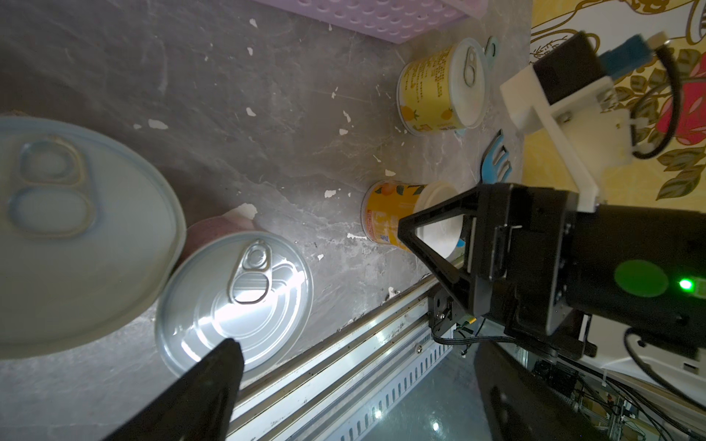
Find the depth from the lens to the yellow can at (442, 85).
0.222 m
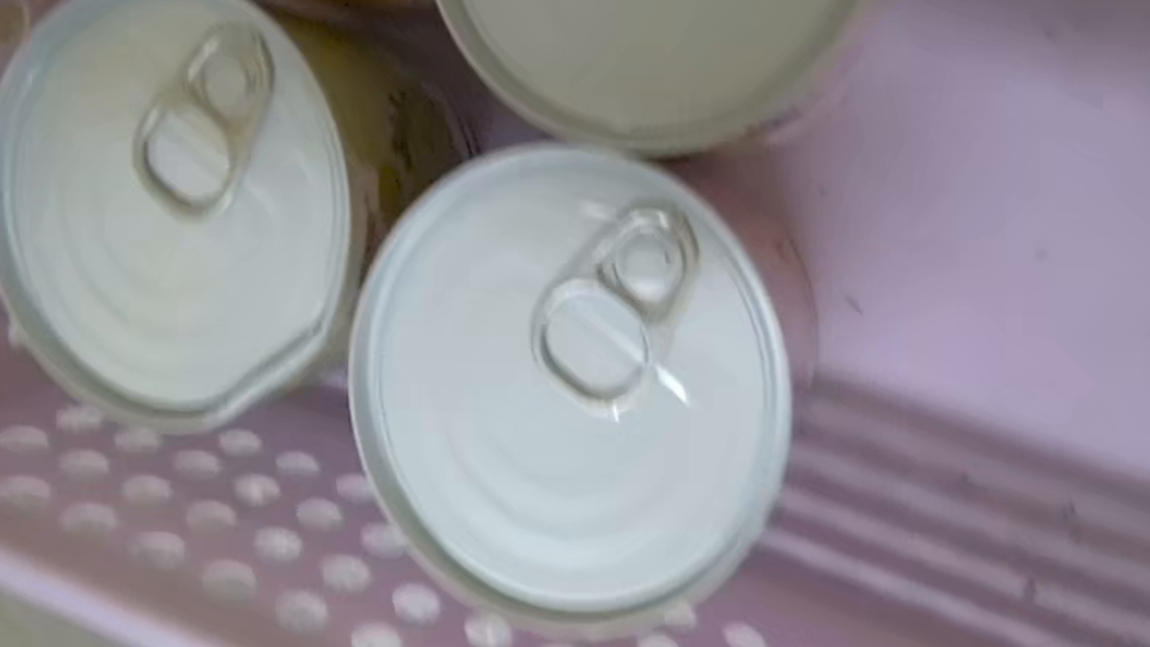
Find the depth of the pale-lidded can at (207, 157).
0.180 m
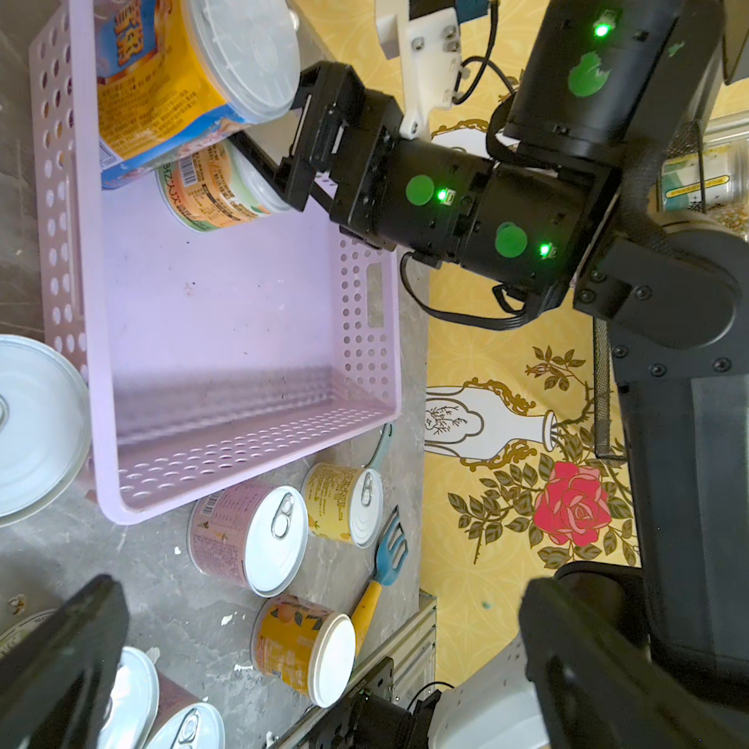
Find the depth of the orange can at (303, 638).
0.360 m
